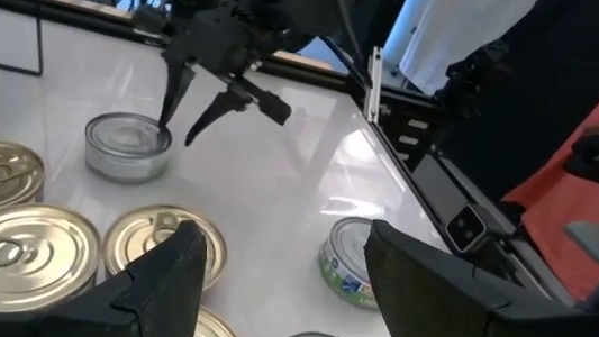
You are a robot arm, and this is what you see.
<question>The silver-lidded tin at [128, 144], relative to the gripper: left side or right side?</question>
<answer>Left.</answer>
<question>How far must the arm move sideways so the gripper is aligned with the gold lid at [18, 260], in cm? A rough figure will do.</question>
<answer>Left: 15 centimeters.</answer>
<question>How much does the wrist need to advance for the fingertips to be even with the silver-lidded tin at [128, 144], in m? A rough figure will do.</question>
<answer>0.25 meters.</answer>
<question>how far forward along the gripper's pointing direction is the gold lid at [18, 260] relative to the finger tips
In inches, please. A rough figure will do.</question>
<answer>4 inches.</answer>
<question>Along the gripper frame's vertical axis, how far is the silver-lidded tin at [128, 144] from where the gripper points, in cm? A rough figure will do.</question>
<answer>Down: 4 centimeters.</answer>
